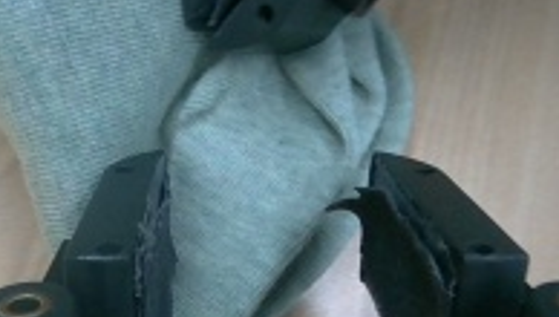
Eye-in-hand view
1. Need to know if pixel (393, 76) is further from the camera than pixel (116, 136). Write 1 for yes and 0 for no.
1
2. Depth to pixel (180, 10), please. [cm] A rough figure will do.
10
3. Figure out whether pixel (528, 87) or pixel (157, 73) is nearer the camera.
pixel (157, 73)
